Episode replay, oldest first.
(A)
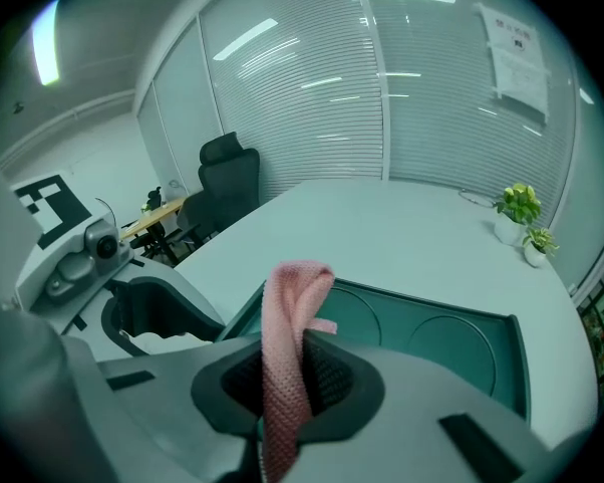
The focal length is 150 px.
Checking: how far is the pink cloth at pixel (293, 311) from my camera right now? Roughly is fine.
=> about 9 cm
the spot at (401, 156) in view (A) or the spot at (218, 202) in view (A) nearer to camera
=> the spot at (401, 156) in view (A)
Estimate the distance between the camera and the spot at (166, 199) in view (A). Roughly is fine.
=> about 208 cm
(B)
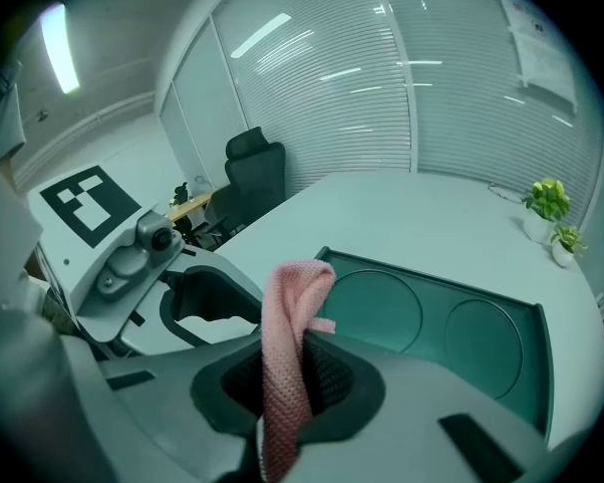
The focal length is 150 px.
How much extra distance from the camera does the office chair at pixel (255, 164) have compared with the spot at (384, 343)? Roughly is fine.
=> about 86 cm
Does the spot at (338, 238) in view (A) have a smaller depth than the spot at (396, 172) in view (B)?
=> yes
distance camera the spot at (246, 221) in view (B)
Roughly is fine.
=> about 120 cm
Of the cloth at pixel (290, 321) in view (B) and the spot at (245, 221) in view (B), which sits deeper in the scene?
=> the spot at (245, 221) in view (B)
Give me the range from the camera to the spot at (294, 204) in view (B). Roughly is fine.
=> about 53 cm
